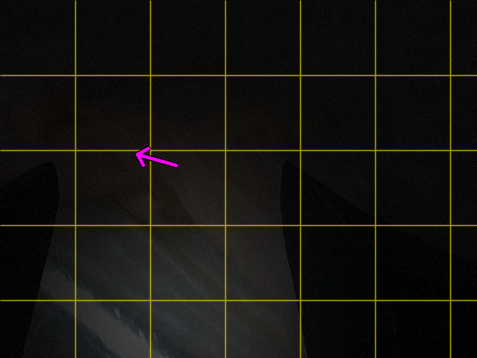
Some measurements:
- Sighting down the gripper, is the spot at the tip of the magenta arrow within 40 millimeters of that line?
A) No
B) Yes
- A
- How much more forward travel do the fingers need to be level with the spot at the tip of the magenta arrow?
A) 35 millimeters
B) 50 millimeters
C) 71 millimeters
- C
